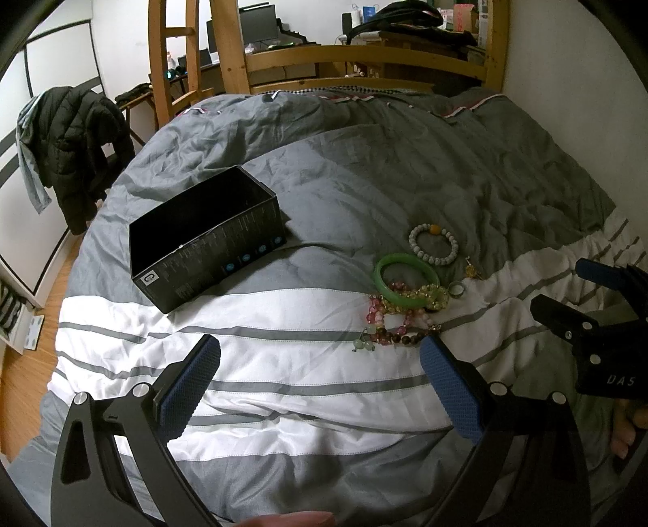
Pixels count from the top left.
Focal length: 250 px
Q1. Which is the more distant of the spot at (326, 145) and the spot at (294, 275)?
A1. That's the spot at (326, 145).

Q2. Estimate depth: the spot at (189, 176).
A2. It's 33.8 centimeters away.

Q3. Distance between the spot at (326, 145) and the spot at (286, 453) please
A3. About 43.2 centimeters, straight-line.

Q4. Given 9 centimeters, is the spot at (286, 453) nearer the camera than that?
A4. no

